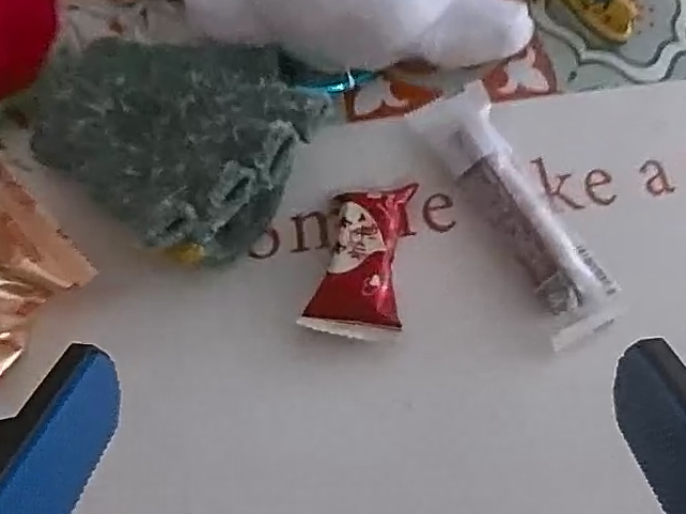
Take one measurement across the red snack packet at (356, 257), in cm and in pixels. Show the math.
True span ~ 5.1 cm
Edges: (348, 336), (364, 192)
Span in the image = sqrt((364 - 348)**2 + (336 - 192)**2) = 145 px
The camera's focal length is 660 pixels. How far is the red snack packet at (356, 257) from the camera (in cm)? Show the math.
Depth = focal length * true span / span in the image = 660 * 5.1 / 145 = 23.2 cm
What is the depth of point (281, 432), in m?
0.210
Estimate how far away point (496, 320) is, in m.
0.226
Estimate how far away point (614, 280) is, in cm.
23.0
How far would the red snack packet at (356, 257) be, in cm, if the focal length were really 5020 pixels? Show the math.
Depth = focal length * true span / span in the image = 5020 * 5.1 / 145 = 176.6 cm
